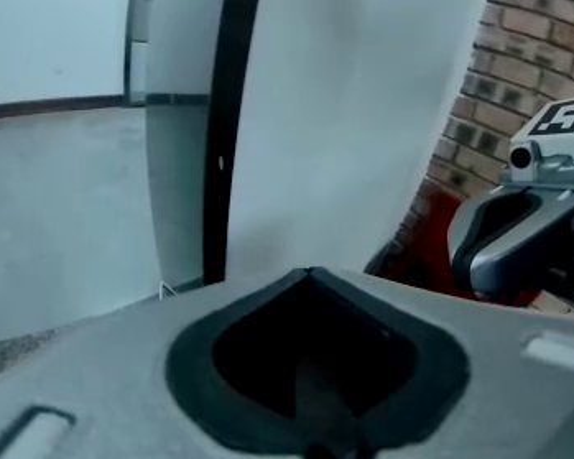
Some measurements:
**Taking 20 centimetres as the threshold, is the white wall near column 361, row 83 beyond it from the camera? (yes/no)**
Yes

